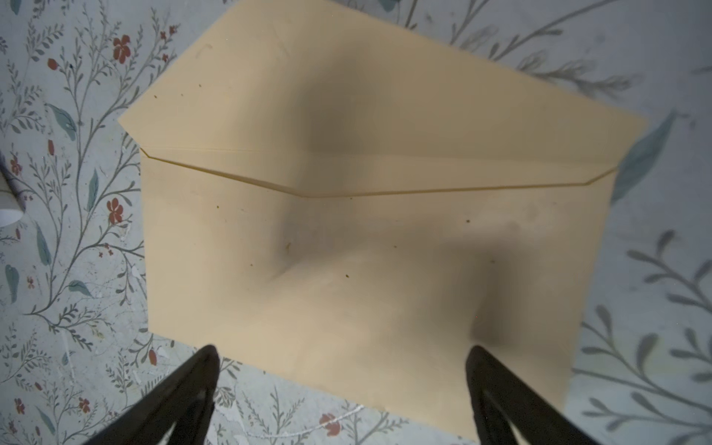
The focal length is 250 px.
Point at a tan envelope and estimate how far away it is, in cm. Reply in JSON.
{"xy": [376, 186], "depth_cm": 10.7}
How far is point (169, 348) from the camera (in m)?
0.162
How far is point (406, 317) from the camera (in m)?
0.110
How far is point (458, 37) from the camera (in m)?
0.092
